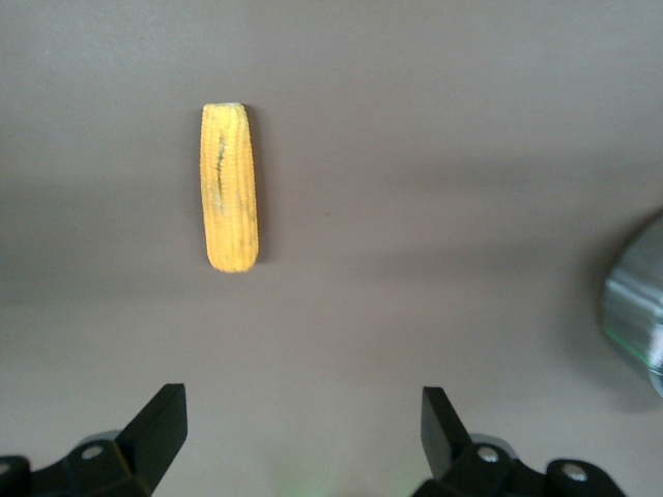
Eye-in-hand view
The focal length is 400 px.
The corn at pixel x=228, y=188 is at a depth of 35.0 centimetres.
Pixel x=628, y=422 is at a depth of 51.8 centimetres.
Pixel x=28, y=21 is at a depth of 34.3 centimetres.
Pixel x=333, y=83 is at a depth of 36.3 centimetres.
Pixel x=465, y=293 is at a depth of 44.4 centimetres.
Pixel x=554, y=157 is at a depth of 39.0 centimetres.
